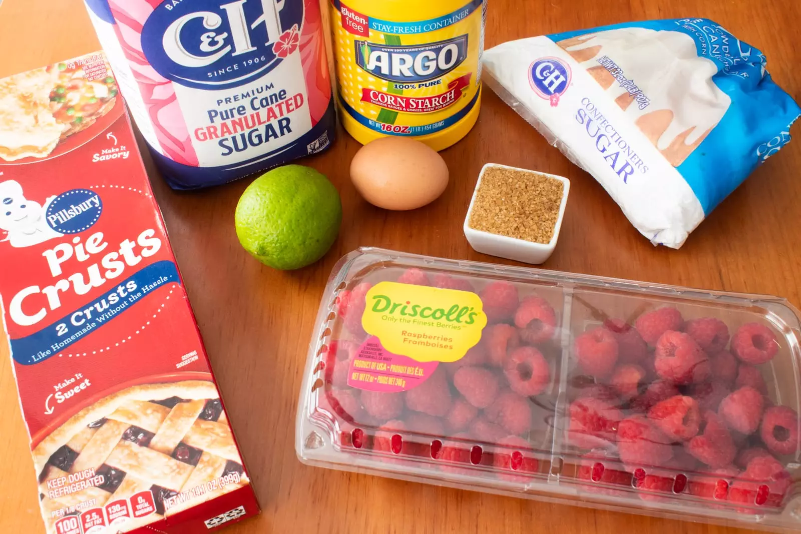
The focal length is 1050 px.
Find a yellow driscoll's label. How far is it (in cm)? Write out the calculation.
Pixel: (424, 320)
Opposite edges: (364, 311), (483, 328)
Size in pixels = sqrt((483 - 364)^2 + (328 - 311)^2) = 120 px
Physical size: about 6.2 cm
Depth = focal length * physical size / size in pixels = 1050 * 6.2 / 120 = 54.2 cm
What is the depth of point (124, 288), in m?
0.56
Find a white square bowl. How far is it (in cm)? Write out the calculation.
Pixel: (512, 242)
Opposite edges: (470, 245), (564, 209)
Size in pixels = sqrt((564 - 470)^2 + (245 - 209)^2) = 101 px
Physical size: about 5.7 cm
Depth = focal length * physical size / size in pixels = 1050 * 5.7 / 101 = 59.3 cm
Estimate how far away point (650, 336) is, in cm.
54.1
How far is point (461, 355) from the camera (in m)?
0.54
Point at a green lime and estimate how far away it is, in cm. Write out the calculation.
Pixel: (288, 217)
Opposite edges: (243, 245), (335, 187)
Size in pixels = sqrt((335 - 243)^2 + (245 - 187)^2) = 109 px
Physical size: about 6.0 cm
Depth = focal length * physical size / size in pixels = 1050 * 6.0 / 109 = 57.8 cm
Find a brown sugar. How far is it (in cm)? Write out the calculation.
Pixel: (517, 204)
Opposite edges: (475, 200), (558, 208)
Size in pixels = sqrt((558 - 475)^2 + (208 - 200)^2) = 83 px
Physical size: about 4.8 cm
Depth = focal length * physical size / size in pixels = 1050 * 4.8 / 83 = 60.7 cm
